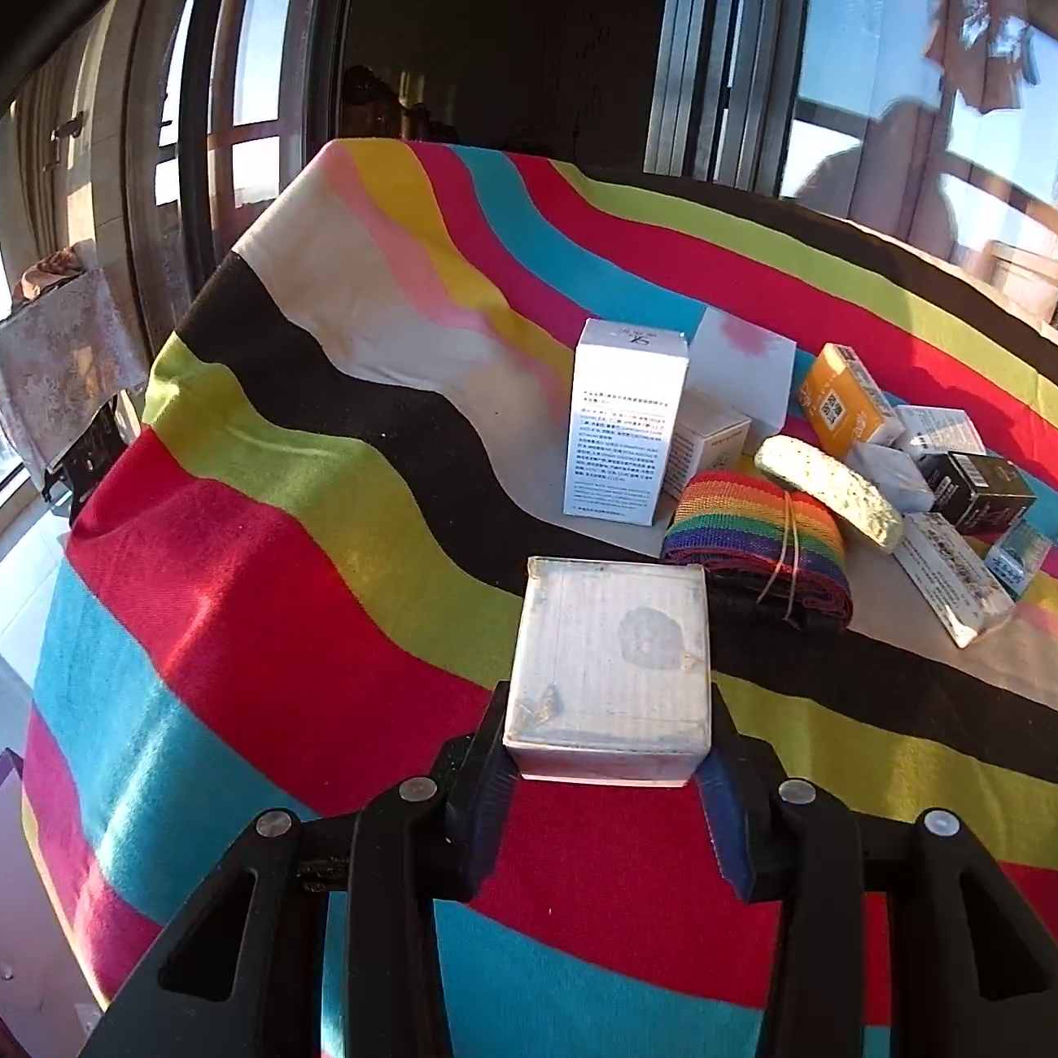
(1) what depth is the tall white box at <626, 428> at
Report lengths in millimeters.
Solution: 191
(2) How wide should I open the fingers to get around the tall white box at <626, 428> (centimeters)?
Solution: 4.0
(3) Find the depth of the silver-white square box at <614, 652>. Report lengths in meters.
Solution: 0.102
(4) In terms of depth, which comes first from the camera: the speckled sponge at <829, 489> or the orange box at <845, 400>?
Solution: speckled sponge
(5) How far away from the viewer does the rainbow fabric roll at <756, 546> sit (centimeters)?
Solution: 17.5
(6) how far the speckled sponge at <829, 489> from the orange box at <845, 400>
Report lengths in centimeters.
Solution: 12.1
